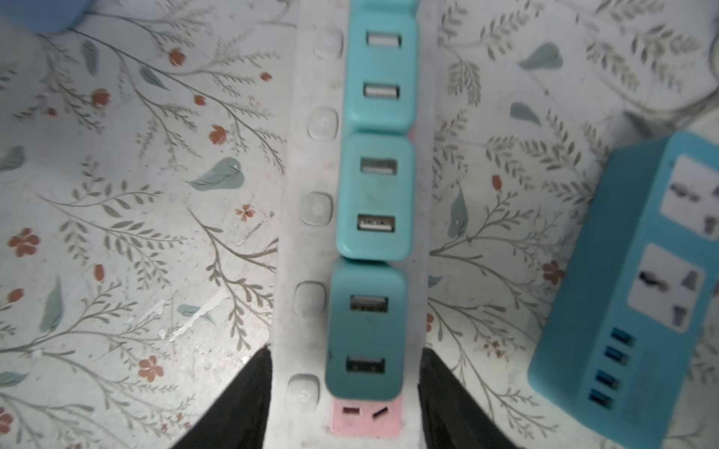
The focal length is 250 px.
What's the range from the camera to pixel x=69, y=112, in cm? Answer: 15.9 cm.
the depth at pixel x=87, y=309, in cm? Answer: 15.1 cm.
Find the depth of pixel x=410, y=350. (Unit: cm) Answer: 12.6 cm.
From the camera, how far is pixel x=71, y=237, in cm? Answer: 15.3 cm.
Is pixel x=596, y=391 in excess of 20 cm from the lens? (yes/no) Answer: No.
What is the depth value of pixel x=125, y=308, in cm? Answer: 15.1 cm.
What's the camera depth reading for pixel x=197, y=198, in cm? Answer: 15.7 cm.
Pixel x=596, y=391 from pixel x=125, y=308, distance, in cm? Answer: 26.2 cm.
